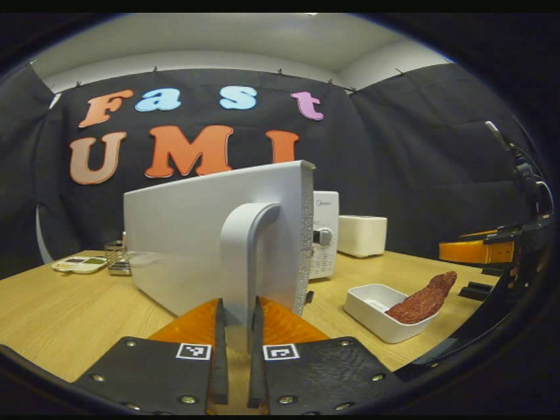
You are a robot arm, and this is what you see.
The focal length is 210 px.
closer one? pixel x=211, y=272 / the door handle near x=241, y=254
A) pixel x=211, y=272
B) the door handle near x=241, y=254
=> B) the door handle near x=241, y=254
closer one? pixel x=233, y=71 / pixel x=185, y=114
A) pixel x=185, y=114
B) pixel x=233, y=71
=> A) pixel x=185, y=114
closer one? pixel x=369, y=293 / pixel x=175, y=148
A) pixel x=175, y=148
B) pixel x=369, y=293
=> B) pixel x=369, y=293
How much distance separates the camera from pixel x=243, y=152?
A) 85.6 cm
B) 42.5 cm
=> A) 85.6 cm
Can you tell how far pixel x=195, y=140 is from the camera?
A) 44.5 cm
B) 84.4 cm
C) 160.2 cm
=> B) 84.4 cm
